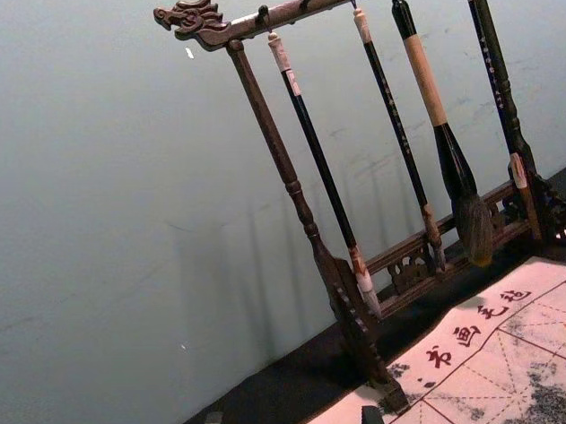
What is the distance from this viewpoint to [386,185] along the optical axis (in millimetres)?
439

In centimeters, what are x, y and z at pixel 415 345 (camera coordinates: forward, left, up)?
(28.7, -10.8, -10.9)

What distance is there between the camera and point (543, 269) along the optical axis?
0.31 metres

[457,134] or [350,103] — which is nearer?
[350,103]

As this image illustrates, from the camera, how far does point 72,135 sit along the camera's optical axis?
0.33 metres

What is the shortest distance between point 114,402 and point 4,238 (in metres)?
0.20

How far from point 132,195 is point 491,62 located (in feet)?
1.14

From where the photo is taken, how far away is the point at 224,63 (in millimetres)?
369

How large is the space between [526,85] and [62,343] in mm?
671

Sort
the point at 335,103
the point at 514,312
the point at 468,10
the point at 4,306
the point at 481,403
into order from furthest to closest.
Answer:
the point at 468,10, the point at 335,103, the point at 4,306, the point at 514,312, the point at 481,403

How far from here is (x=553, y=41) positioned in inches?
20.34

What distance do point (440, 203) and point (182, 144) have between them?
13.15 inches

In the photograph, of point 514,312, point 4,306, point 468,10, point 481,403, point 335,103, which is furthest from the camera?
point 468,10

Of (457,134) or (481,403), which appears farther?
(457,134)

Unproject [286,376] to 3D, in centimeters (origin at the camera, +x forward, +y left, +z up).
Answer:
(33.9, -0.3, -15.8)

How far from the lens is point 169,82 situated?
0.35 metres

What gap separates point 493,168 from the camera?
0.49 m

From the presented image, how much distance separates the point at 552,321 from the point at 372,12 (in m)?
0.37

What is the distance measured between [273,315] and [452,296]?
190mm

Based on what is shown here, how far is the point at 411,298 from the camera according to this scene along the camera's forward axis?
293 millimetres

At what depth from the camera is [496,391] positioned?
23.1 cm

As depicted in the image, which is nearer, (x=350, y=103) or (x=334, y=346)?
(x=334, y=346)

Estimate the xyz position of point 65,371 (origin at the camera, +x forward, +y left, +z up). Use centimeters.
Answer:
(35.1, 21.5, -15.8)
